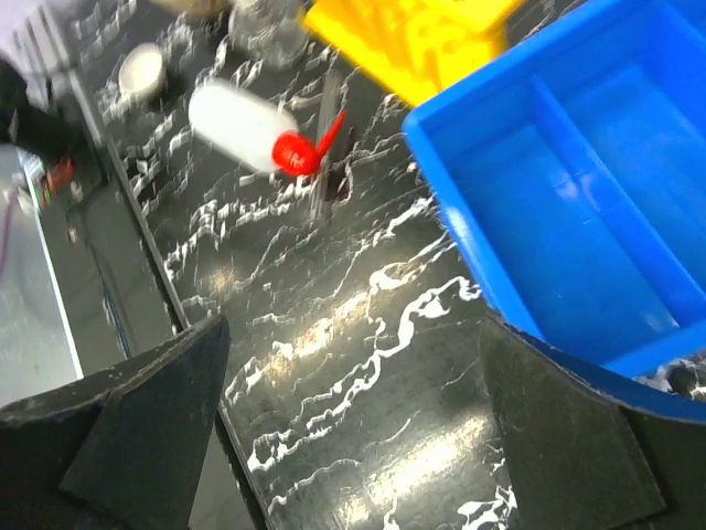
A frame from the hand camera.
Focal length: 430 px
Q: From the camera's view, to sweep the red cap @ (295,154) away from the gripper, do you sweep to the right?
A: no
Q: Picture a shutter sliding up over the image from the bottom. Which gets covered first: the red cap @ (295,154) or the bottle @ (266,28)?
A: the red cap
